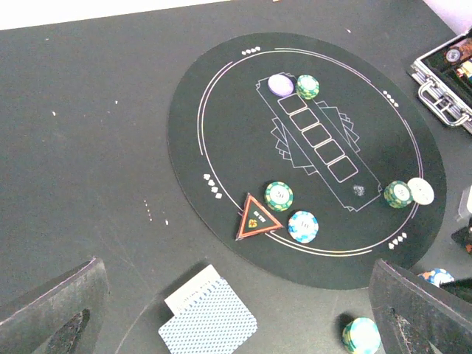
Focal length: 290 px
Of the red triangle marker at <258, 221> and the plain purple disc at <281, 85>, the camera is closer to the red triangle marker.
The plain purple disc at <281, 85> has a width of 48 mm.
